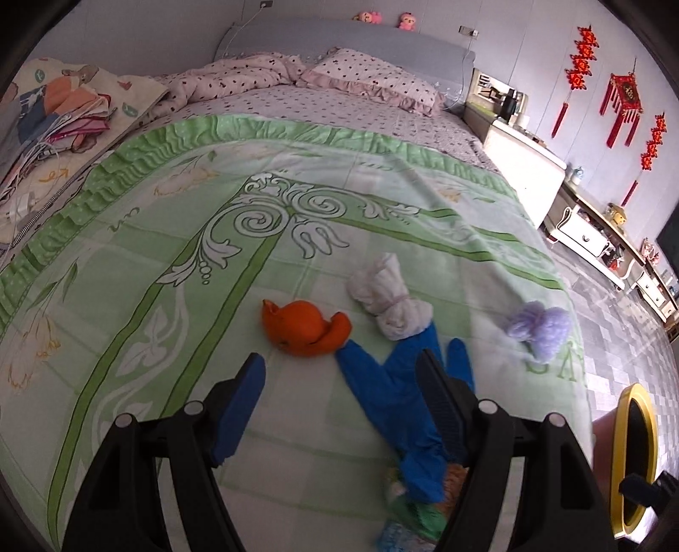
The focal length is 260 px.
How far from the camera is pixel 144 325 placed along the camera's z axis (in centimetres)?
18.6

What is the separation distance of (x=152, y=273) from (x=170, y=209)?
0.12m

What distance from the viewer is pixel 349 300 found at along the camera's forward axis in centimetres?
24.5

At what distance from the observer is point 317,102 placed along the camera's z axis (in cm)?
88.2

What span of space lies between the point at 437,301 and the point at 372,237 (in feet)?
0.36

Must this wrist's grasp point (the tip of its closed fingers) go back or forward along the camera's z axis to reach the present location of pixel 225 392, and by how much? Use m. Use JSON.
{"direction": "back", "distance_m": 0.047}

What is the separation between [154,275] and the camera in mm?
223

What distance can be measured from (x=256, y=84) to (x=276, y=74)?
19.7cm

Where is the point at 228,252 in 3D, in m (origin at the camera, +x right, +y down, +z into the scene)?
(-0.119, -0.041, 0.262)

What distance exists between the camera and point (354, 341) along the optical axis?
21.8 centimetres

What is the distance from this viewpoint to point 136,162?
346mm

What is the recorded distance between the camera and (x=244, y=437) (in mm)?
151

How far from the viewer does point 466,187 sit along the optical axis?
463 mm

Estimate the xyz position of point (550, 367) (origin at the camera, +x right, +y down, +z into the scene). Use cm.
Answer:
(23.8, 8.7, 21.3)

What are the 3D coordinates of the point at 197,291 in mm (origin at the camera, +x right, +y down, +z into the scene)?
(-135, 1, 223)

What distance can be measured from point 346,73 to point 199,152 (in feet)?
3.96

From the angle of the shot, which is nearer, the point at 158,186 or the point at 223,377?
the point at 223,377

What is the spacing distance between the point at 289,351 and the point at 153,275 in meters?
0.17

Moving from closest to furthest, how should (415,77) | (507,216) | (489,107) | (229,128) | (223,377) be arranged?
(223,377)
(507,216)
(229,128)
(415,77)
(489,107)

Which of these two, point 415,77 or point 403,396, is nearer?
point 403,396

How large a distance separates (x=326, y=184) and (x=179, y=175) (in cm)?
25.8

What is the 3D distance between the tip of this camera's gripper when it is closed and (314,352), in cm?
6.4

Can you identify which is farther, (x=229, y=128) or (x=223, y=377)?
(x=229, y=128)

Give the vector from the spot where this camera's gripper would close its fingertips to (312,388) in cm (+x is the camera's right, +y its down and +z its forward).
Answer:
(-2.0, 3.9, 5.5)

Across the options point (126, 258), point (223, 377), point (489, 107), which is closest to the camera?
point (223, 377)

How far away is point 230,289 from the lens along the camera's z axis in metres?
0.23

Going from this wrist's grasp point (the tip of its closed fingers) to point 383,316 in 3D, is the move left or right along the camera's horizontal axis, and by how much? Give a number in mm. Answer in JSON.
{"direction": "right", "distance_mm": 37}
